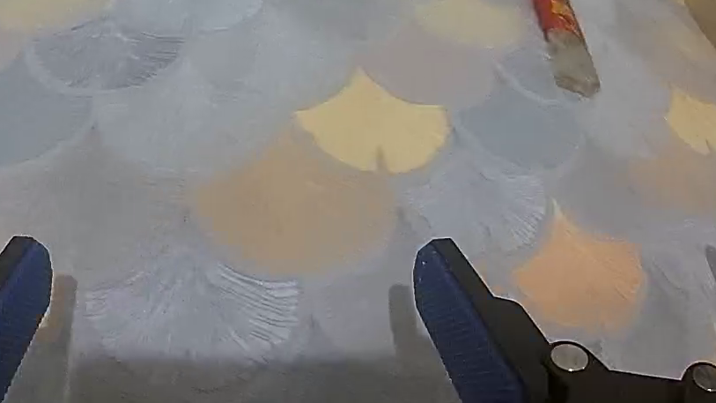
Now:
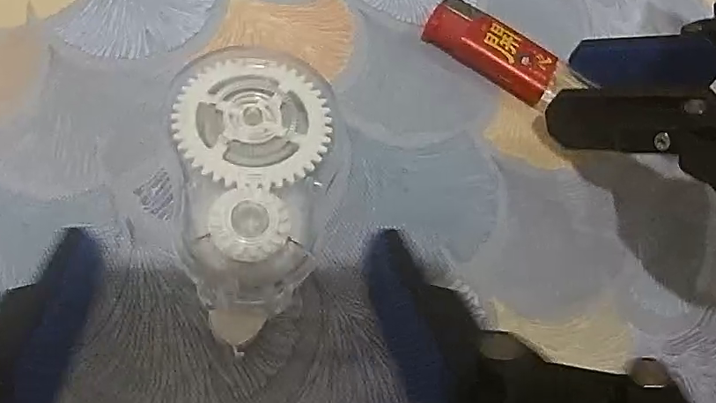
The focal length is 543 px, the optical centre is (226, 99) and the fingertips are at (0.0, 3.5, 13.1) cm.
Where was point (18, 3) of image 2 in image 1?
[368, 143]
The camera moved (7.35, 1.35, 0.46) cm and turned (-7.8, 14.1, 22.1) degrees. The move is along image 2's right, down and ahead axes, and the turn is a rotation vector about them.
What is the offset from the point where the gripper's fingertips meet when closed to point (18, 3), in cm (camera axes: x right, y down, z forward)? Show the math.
Same point in image 1: (368, 143)
Lens distortion: too large to triangulate
Estimated depth ≈ 17.7 cm
Right of the camera ≈ -7.3 cm
Down from the camera ≈ -3.3 cm
Offset = (right, down, depth) - fingertips = (-7.3, -3.3, 17.7) - (0.0, 3.5, 13.1) = (-7.3, -6.8, 4.6) cm
Between the fingers? no
